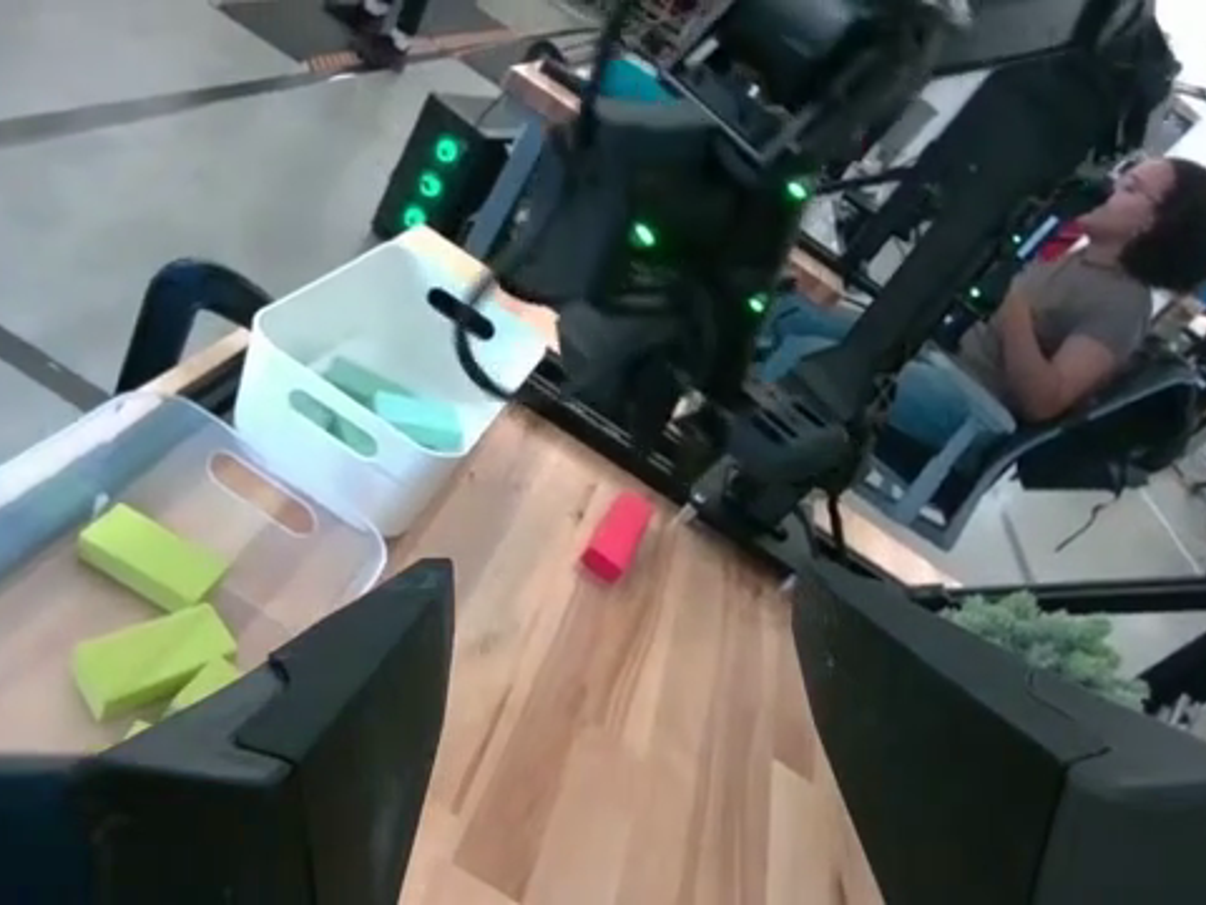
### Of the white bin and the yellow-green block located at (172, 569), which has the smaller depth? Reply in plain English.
The yellow-green block.

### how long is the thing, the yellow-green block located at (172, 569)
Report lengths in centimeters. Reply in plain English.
Roughly 6.2 centimeters at its longest.

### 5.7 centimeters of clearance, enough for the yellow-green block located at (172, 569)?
yes

